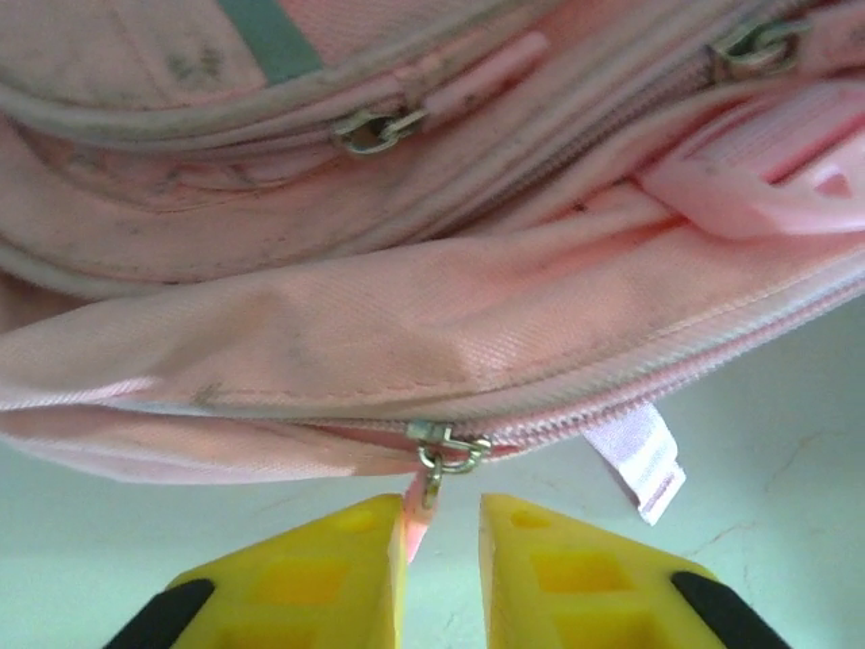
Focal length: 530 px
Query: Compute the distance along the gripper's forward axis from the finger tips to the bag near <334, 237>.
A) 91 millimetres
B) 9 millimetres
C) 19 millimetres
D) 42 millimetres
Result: D)
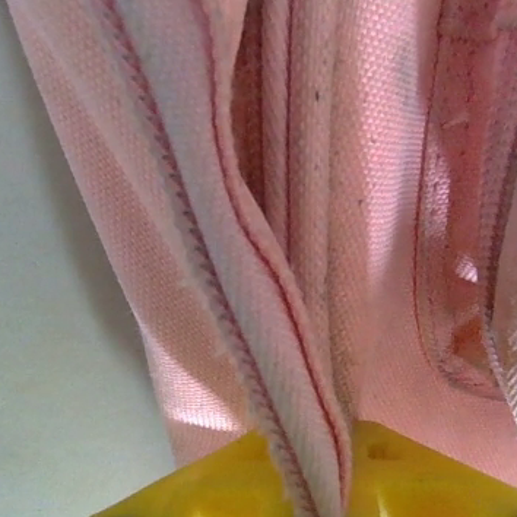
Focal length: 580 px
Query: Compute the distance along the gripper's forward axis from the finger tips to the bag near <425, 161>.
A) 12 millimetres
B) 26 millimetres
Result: B)
